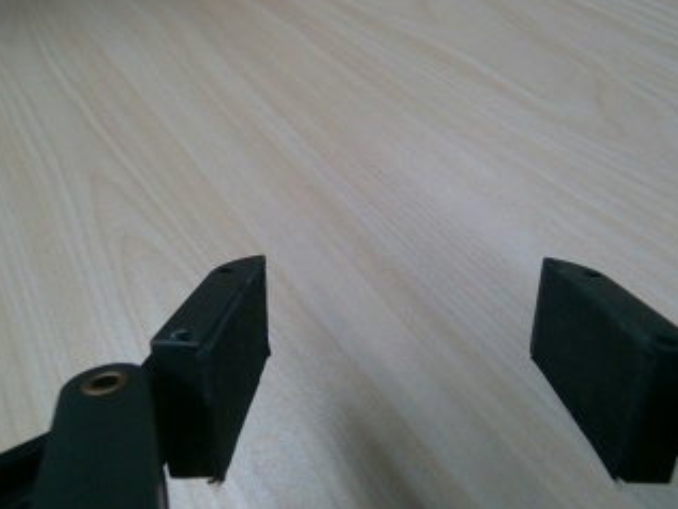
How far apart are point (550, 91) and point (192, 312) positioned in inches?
6.63

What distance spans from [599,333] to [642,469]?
0.02 metres

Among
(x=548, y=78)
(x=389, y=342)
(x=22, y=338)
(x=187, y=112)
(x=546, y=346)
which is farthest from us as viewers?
(x=187, y=112)

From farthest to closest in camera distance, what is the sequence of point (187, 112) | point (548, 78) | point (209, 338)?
point (187, 112)
point (548, 78)
point (209, 338)

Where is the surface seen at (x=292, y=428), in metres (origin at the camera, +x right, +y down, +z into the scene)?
(-0.013, 0.048, 0.130)

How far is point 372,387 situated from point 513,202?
0.08 meters

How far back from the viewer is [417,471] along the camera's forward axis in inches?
4.66

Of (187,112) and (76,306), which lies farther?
(187,112)

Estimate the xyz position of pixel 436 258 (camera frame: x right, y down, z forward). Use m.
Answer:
(0.032, 0.001, 0.150)

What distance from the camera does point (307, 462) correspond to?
12.4cm

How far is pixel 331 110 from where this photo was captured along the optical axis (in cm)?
19.6

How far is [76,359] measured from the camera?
15.3 cm

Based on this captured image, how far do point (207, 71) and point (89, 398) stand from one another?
0.20 meters

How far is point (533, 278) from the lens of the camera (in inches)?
5.56

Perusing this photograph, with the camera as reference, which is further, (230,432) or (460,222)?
(460,222)

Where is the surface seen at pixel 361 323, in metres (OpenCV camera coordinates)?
(0.007, 0.021, 0.143)

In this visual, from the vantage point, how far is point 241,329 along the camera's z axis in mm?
83

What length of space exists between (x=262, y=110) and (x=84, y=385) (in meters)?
0.16

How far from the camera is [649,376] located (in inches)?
2.50

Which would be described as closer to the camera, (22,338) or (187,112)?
(22,338)

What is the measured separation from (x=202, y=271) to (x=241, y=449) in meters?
0.06

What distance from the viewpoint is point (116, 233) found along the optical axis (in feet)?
0.59

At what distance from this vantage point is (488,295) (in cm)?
14.1
